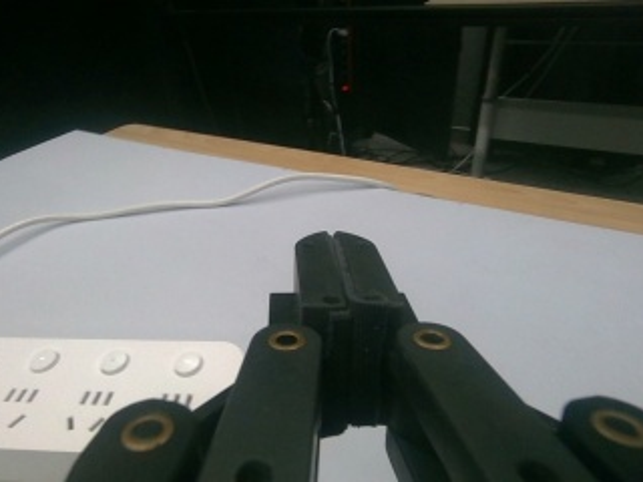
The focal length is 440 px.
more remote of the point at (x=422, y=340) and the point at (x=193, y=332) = point at (x=193, y=332)
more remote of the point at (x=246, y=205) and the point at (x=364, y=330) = point at (x=246, y=205)
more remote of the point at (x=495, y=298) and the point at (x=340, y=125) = point at (x=340, y=125)
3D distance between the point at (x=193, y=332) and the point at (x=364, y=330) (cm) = 24.0
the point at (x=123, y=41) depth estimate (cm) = 111.4
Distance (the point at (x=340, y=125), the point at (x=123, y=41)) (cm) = 121.1
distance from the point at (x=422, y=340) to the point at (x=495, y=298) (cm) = 26.7
